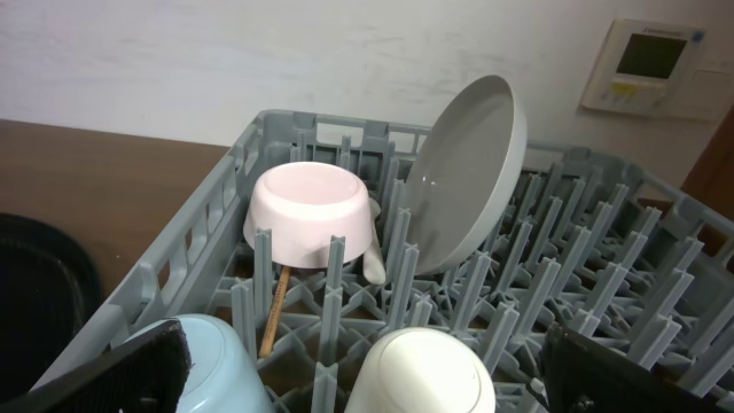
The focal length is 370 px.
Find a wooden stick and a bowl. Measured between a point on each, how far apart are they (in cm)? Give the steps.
Wooden stick: pixel (273, 310), depth ~ 28.9 cm
Bowl: pixel (312, 211), depth ~ 30.1 cm
Offset in the image plane ~ 8.2 cm
Depth offset = 30.1 - 28.9 = 1.2 cm
Total distance = sqrt(offset in the image plane**2 + depth offset**2) = sqrt(8.2**2 + 1.2**2) = 8.3 cm
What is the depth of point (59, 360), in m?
0.153
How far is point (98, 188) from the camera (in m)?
0.459
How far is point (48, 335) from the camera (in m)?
0.270
